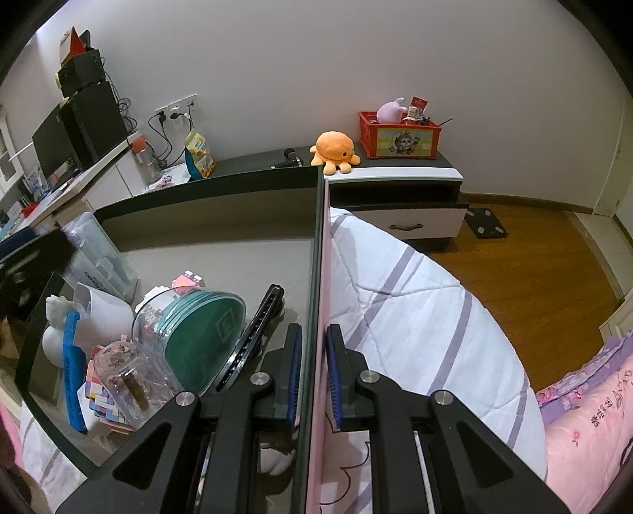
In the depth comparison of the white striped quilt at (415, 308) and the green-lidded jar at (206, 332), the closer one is the green-lidded jar.
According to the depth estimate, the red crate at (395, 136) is eighty-five centimetres from the camera.
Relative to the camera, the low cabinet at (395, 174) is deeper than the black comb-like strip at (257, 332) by seventy centimetres.
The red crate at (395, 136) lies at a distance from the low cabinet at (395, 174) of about nineteen centimetres.
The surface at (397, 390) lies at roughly seven centimetres from the camera.
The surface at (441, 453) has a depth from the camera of four centimetres.
